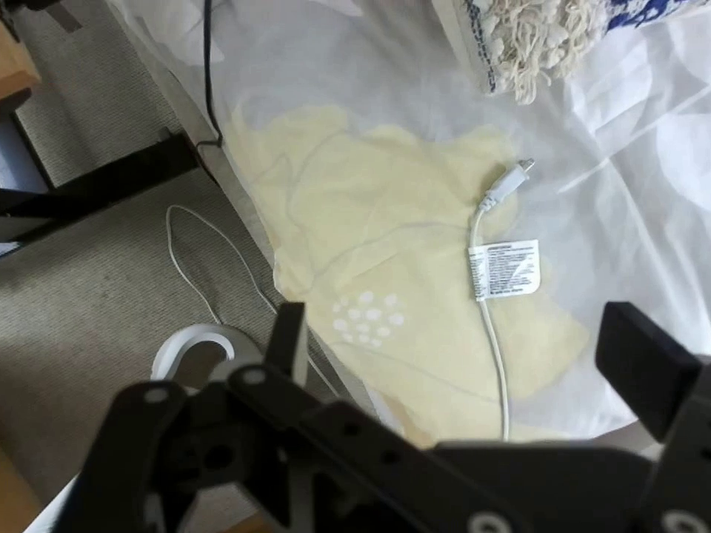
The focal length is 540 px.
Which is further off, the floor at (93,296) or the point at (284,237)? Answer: The floor at (93,296) is further.
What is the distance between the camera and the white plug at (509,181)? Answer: 510 millimeters.
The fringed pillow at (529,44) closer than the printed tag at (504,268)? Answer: yep
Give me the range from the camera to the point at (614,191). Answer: About 536 millimeters.
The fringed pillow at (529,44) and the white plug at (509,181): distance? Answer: About 122 millimeters.
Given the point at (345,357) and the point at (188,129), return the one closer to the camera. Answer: That's the point at (345,357).
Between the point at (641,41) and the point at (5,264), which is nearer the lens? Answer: Pretty sure it's the point at (641,41).
